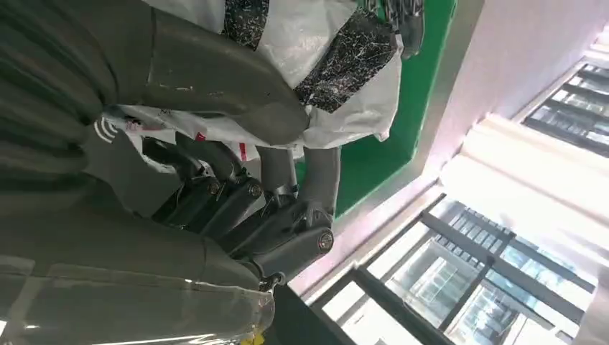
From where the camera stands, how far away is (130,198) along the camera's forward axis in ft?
1.200

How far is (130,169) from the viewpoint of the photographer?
34.9 cm

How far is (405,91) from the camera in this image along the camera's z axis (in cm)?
66.2

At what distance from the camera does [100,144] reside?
1.027 ft

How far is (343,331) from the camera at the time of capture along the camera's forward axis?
2903 millimetres

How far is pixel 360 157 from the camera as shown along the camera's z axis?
0.707 meters
